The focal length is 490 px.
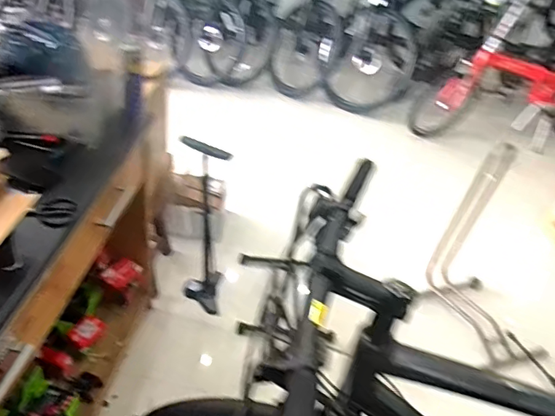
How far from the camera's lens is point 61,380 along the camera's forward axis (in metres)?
1.51

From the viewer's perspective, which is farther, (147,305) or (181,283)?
(181,283)

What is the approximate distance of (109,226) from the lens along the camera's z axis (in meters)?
1.25

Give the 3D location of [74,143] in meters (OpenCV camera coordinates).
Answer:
(-0.565, -0.178, 1.290)

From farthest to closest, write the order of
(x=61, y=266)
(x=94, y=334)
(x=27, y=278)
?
(x=94, y=334) → (x=61, y=266) → (x=27, y=278)

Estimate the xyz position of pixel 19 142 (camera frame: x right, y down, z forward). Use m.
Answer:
(-0.679, -0.173, 1.206)

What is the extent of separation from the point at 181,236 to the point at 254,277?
17.08 inches

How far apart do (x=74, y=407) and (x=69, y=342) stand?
22.0 cm

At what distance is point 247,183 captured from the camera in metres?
2.53

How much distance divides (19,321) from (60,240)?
0.20 m

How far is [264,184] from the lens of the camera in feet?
8.59

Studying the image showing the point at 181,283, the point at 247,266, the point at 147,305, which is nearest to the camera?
the point at 147,305

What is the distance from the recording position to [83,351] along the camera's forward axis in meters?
1.58

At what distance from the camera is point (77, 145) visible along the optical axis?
129.5 centimetres

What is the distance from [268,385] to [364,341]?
21.2cm

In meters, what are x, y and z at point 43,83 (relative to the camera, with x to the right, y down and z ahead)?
(-0.579, -0.308, 1.145)

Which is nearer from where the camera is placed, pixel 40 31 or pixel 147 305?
pixel 40 31

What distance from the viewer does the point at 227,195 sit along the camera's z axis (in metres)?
2.49

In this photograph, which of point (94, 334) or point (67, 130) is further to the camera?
point (94, 334)

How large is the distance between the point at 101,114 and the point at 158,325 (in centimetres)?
115.4

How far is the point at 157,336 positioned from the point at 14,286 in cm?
124.6

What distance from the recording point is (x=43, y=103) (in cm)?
118.8

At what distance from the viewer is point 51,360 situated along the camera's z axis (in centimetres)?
151.4
